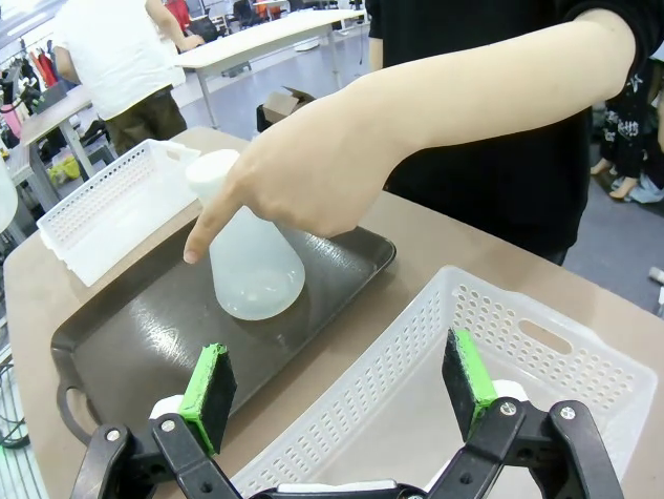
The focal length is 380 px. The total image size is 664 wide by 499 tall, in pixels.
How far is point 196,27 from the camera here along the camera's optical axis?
467.0cm

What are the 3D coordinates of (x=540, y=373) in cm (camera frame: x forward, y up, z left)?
(29.3, -11.0, -18.7)

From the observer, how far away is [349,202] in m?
0.224

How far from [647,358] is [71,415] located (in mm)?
600

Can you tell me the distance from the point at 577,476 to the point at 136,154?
2.640 ft

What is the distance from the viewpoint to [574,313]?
34.0 cm

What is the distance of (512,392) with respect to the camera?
0.315ft

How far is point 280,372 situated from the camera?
1.170 ft

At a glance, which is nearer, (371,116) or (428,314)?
(371,116)

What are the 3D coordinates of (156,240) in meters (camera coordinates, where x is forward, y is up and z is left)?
(0.559, 0.016, 0.277)

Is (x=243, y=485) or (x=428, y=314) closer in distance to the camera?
(x=243, y=485)

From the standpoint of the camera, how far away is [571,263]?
1471mm

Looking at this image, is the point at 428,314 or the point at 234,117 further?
the point at 234,117

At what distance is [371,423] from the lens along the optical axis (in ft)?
0.993

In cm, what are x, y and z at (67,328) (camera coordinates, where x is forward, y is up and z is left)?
(41.4, -10.2, 35.3)

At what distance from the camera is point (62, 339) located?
0.405 meters

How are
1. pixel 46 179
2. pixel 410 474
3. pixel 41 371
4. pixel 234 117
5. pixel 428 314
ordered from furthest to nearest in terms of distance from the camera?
pixel 234 117 → pixel 46 179 → pixel 41 371 → pixel 428 314 → pixel 410 474

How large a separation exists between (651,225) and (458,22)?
194.6cm

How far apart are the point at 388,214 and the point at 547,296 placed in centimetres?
23.3

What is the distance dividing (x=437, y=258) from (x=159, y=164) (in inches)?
23.06

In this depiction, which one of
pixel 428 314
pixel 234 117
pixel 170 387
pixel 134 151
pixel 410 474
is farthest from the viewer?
pixel 234 117

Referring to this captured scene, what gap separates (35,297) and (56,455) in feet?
1.082

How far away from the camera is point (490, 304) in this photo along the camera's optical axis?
0.993ft
